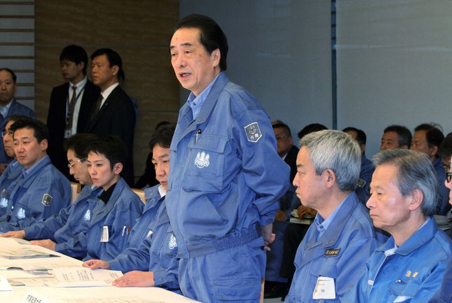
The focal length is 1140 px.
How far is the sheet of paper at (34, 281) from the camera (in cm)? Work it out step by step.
Edge pixels: (8, 282), (55, 281)
True size ≈ 16.8 cm
Size in the image = √((55 - 8)² + (282 - 281)²) = 47 px
Depth = focal length · true size / size in the image = 1140 · 16.8 / 47 = 407.5 cm
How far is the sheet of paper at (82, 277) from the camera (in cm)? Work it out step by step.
Edge pixels: (52, 274), (122, 274)
True size ≈ 26.5 cm
Size in the image = 122 - 52 = 70 px
Depth = focal length · true size / size in the image = 1140 · 26.5 / 70 = 431.6 cm
